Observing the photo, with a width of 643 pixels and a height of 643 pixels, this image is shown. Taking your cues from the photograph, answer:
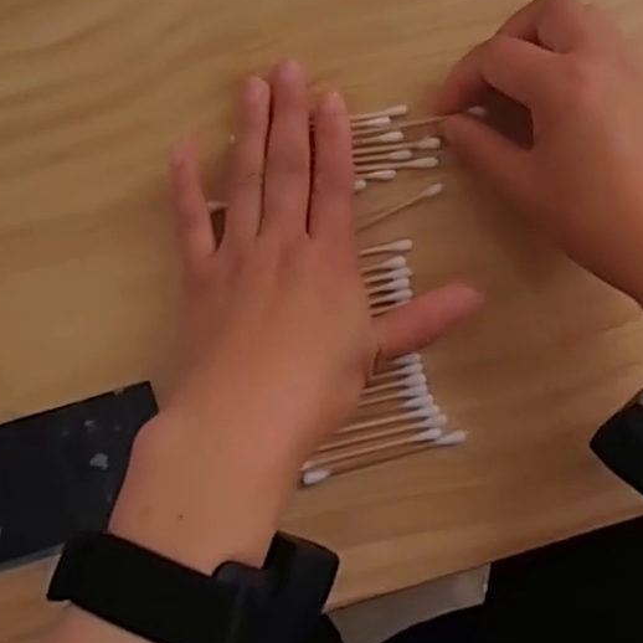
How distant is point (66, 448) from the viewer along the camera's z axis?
0.353 m

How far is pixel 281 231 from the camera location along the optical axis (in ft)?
1.035

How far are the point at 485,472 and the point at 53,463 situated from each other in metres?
0.191

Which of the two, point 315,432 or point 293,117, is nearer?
point 315,432

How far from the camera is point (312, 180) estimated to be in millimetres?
323

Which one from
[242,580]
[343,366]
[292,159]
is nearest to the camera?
[242,580]

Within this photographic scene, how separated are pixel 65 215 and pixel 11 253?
29mm

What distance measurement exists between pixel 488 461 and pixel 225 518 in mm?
144

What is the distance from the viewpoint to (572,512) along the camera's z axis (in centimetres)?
34.0

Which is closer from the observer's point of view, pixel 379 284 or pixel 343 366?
pixel 343 366

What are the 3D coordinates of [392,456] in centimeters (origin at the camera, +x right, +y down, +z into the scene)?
(3.1, 5.8, 34.4)

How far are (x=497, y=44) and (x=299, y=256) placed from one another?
0.375ft

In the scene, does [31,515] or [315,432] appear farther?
[31,515]

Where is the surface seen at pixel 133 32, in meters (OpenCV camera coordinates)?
(-0.087, -0.134, 0.349)

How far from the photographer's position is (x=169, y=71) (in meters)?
0.350

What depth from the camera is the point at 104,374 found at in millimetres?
347

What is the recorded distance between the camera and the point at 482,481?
348mm

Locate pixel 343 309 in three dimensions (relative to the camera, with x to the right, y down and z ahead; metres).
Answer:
(0.009, -0.005, 0.296)

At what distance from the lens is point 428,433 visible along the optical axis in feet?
1.118

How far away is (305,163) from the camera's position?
325 mm

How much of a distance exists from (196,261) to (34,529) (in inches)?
5.56

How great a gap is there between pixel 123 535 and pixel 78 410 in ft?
0.381

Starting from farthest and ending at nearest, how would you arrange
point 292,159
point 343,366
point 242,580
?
point 292,159, point 343,366, point 242,580
